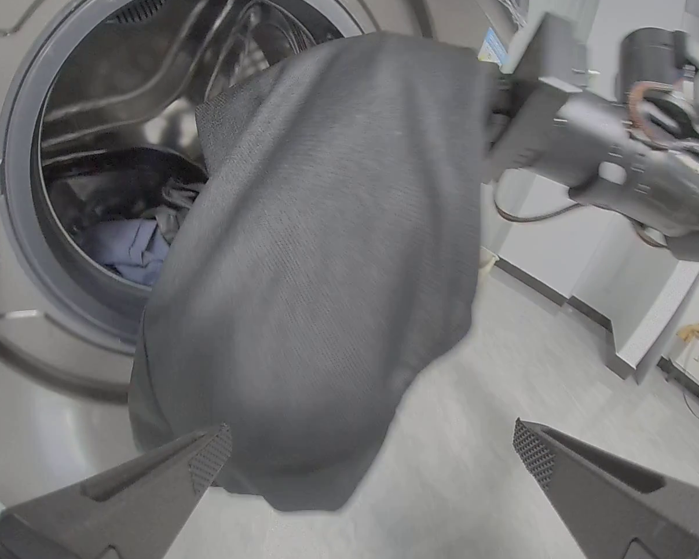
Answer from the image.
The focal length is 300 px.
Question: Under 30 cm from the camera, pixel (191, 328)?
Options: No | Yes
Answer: Yes

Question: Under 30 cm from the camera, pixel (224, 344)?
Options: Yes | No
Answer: Yes

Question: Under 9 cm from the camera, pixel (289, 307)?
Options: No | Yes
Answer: No

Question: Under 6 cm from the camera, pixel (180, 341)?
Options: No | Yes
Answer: No

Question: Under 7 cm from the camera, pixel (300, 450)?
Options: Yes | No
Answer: No

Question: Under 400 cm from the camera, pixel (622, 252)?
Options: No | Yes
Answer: Yes

